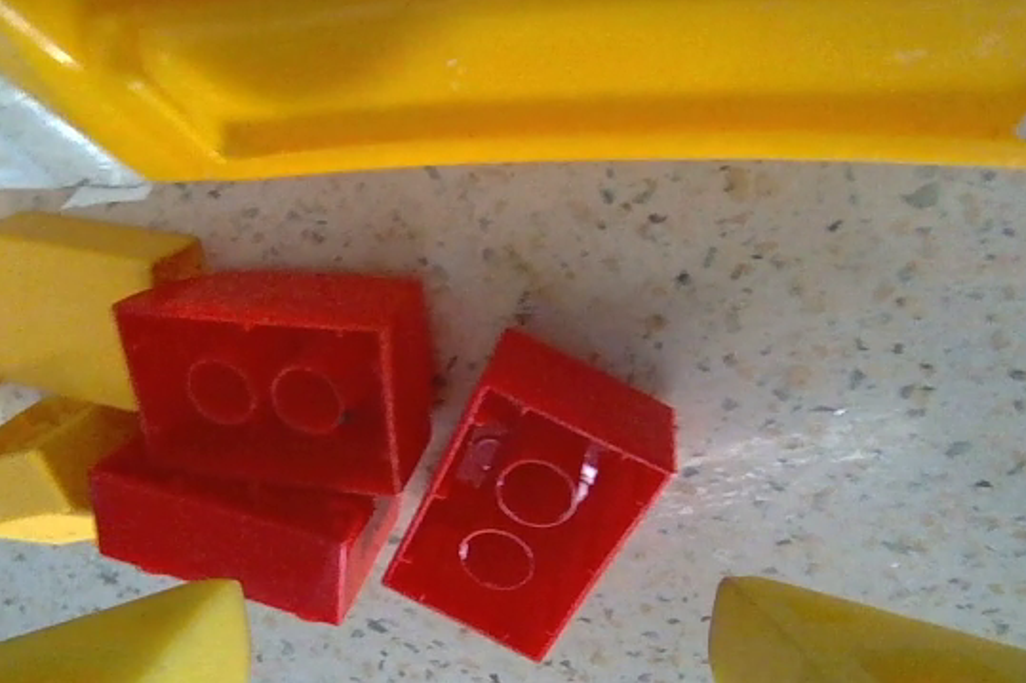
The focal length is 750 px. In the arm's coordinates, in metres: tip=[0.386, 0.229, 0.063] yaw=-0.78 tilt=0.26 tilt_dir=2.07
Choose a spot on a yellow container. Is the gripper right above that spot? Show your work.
Yellow container: pixel (617, 48)
Going straight down, the gripper lands at: (521, 493)
Error right in the image ≈ 0.012 m
Error up in the image ≈ 0.066 m
Image right, in the arm's axes = (cos(yaw), sin(yaw)) = (cos(-0.78), sin(-0.78)) = (0.711, -0.703)
Image up, in the arm's axes = (-sin(yaw), cos(yaw)) = (0.703, 0.711)
Move = error right * image right + error up * image up = 0.012 * (0.711, -0.703) + 0.066 * (0.703, 0.711) = (0.055, 0.038) m
Goal = tip + move = (0.386, 0.229) + (0.055, 0.038) = (0.441, 0.267) m
Distance to move = sqrt(0.055^2 + 0.038^2) = 0.067 m
Lined up (within 0.02 m)? 0.067 >= 0.02, so no
